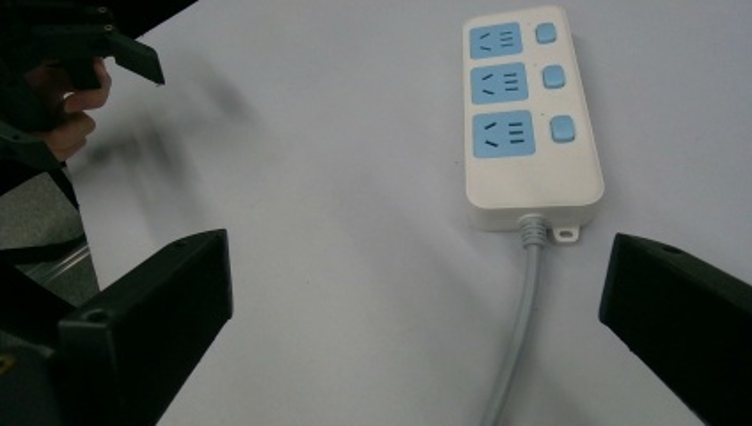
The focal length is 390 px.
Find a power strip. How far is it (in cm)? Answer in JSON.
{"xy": [531, 155], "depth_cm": 21.4}
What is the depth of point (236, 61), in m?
0.385
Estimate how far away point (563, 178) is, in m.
0.203
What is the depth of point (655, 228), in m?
0.206
